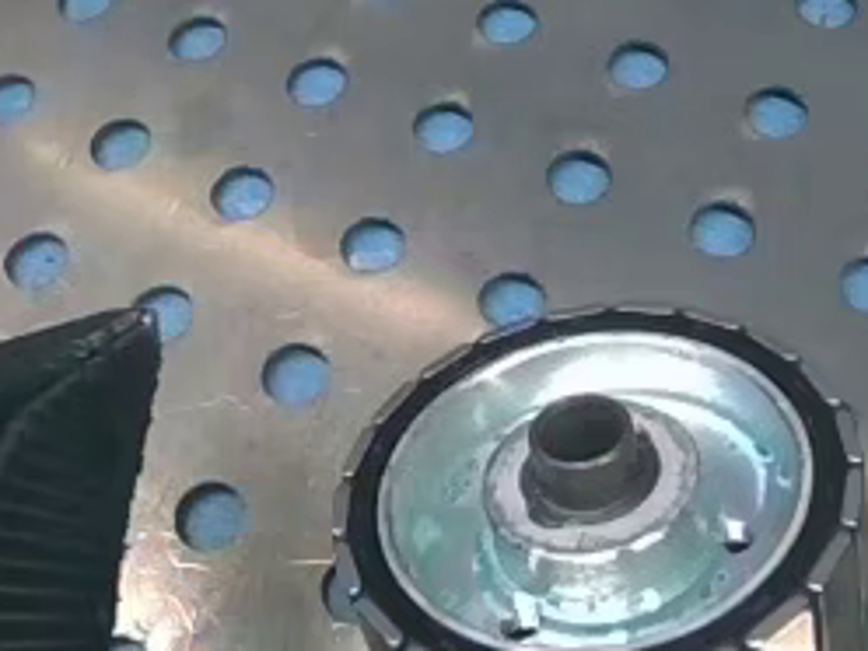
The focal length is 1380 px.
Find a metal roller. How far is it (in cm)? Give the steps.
Pixel: (600, 519)
Opposite edges: (351, 593), (862, 593)
Size in pixels = 862 - 351 = 511 px
Actual size ≈ 4.1 cm
Distance from the camera = focal length * actual size / size in pixels = 1380 * 4.1 / 511 = 11.1 cm
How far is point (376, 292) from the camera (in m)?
0.154
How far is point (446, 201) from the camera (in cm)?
15.9
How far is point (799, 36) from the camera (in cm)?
16.7
